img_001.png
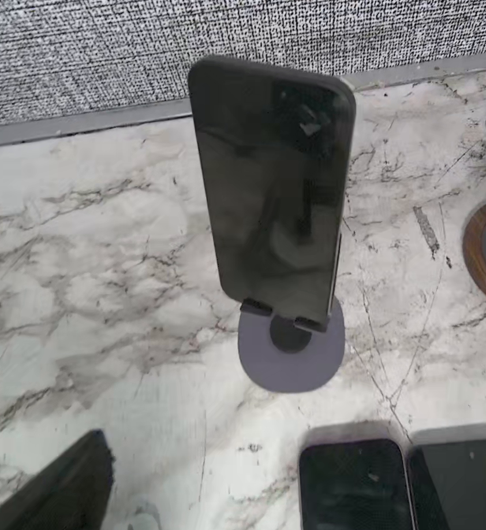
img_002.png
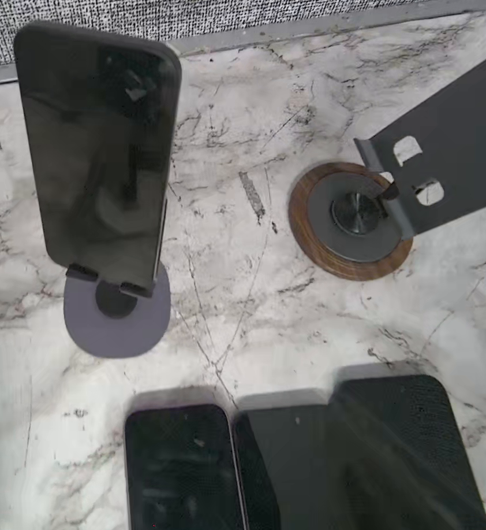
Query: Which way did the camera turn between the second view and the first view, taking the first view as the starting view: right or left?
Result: Right.
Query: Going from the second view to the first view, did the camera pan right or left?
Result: Left.
